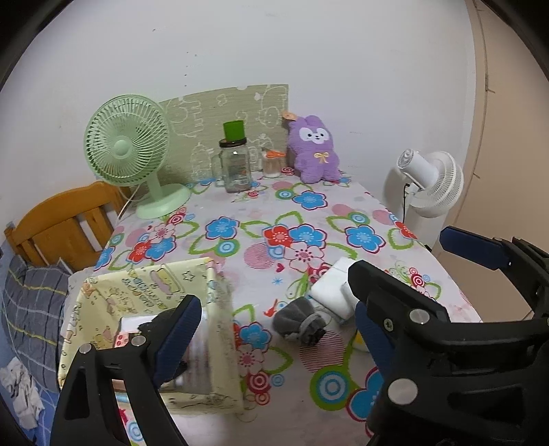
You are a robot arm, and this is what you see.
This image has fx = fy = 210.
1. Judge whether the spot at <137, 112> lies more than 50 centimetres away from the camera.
No
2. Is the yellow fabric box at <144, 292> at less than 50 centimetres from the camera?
Yes
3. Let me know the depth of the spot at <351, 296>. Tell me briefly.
Estimated at 25.9 centimetres.
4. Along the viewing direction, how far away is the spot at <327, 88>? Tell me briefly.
Approximately 53.3 centimetres.
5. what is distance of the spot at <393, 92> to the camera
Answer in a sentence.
I'd say 55.8 centimetres.
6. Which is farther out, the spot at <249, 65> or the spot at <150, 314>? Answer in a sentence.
The spot at <249, 65> is further.
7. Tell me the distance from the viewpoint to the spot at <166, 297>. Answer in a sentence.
The depth is 23.4 centimetres.
